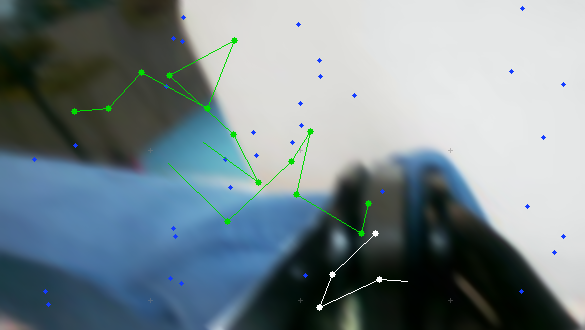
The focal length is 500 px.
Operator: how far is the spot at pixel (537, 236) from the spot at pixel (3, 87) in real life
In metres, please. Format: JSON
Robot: {"result_m": 2.36}
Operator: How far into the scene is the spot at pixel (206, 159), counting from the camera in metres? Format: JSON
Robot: {"result_m": 1.16}
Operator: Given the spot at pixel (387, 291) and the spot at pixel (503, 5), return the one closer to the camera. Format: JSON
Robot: {"result": "spot at pixel (387, 291)"}
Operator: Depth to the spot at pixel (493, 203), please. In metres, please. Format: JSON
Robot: {"result_m": 0.55}
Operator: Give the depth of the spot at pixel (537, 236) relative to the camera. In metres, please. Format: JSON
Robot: {"result_m": 0.55}
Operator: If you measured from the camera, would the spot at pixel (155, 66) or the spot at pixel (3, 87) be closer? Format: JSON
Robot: {"result": "spot at pixel (3, 87)"}
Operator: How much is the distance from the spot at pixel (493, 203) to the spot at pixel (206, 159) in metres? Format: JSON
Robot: {"result_m": 0.74}
